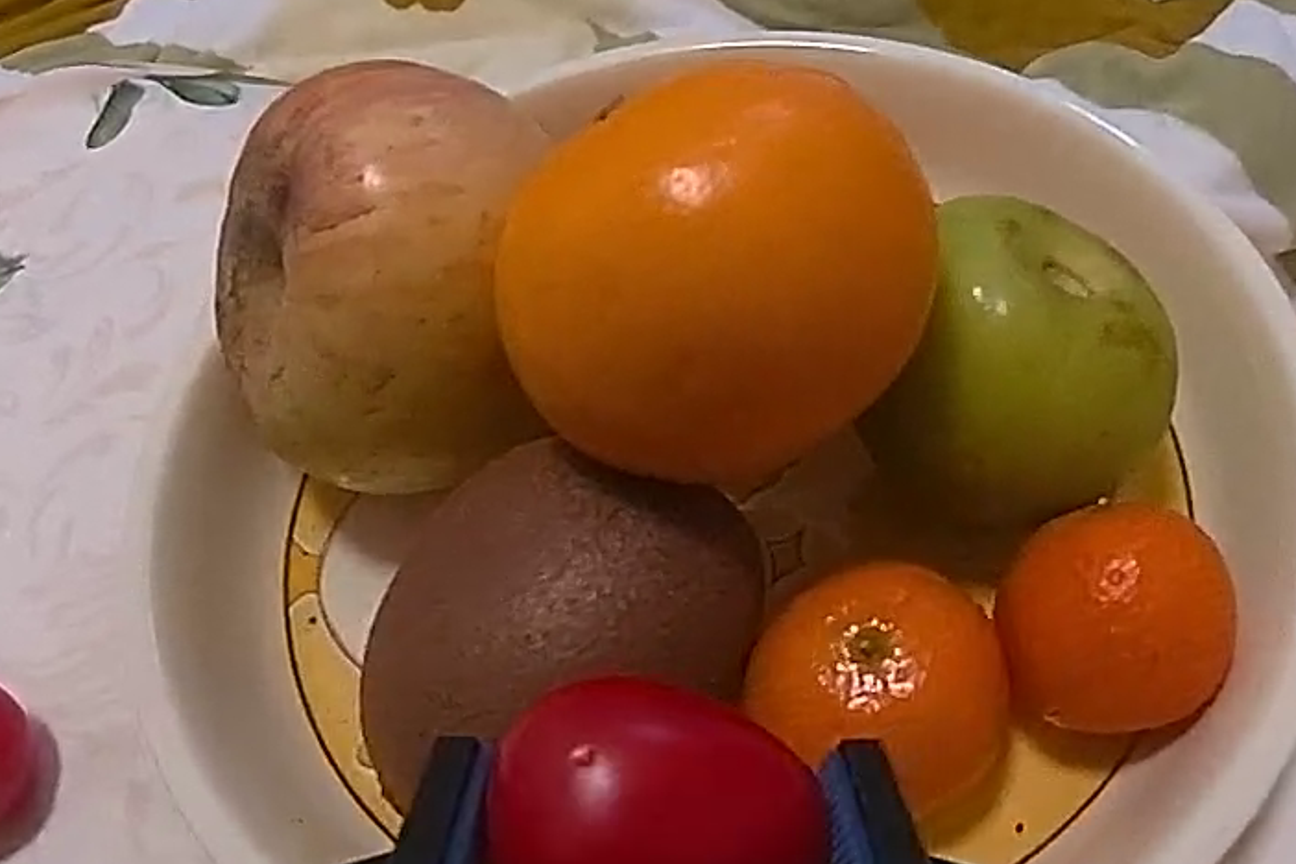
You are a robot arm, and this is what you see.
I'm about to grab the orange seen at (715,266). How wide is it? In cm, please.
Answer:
5.7 cm
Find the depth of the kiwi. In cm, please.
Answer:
14.6 cm
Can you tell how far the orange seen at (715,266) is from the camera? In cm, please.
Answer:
12.5 cm
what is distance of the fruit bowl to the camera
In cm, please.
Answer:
19.8 cm
